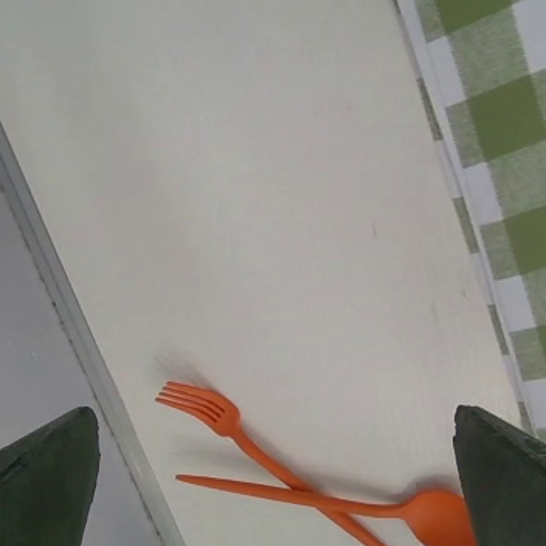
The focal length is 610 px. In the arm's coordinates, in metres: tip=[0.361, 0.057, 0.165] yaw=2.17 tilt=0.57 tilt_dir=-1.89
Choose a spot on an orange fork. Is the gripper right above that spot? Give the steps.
Orange fork: at (233, 430)
Going straight down, the gripper lands at: (395, 260)
Gap right in the image ≈ -0.085 m
Gap up in the image ≈ -0.109 m
Image right, in the arm's axes = (cos(yaw), sin(yaw)) = (cos(2.17), sin(2.17)) = (-0.564, 0.826)
Image up, in the arm's axes = (-sin(yaw), cos(yaw)) = (-0.826, -0.564)
Move = gap right · image right + gap up · image up = -0.085 · (-0.564, 0.826) + (-0.109) · (-0.826, -0.564) = (0.138, -0.009) m
Goal = tip + move = (0.361, 0.057) + (0.138, -0.009) = (0.499, 0.048) m
Length of the move = √(0.138² + (-0.009)²) = 0.138 m
Lined up (within 0.02 m)? 0.138 ≥ 0.02, so no
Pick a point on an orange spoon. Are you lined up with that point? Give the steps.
Orange spoon: at (435, 520)
Going straight down, the gripper lands at: (395, 260)
Gap right in the image ≈ 0.032 m
Gap up in the image ≈ -0.143 m
Image right, in the arm's axes = (cos(yaw), sin(yaw)) = (cos(2.17), sin(2.17)) = (-0.564, 0.826)
Image up, in the arm's axes = (-sin(yaw), cos(yaw)) = (-0.826, -0.564)
Move = gap right · image right + gap up · image up = 0.032 · (-0.564, 0.826) + (-0.143) · (-0.826, -0.564) = (0.100, 0.107) m
Goal = tip + move = (0.361, 0.057) + (0.100, 0.107) = (0.461, 0.164) m
Length of the move = √(0.100² + 0.107²) = 0.146 m
Lined up (within 0.02 m)? 0.146 ≥ 0.02, so no
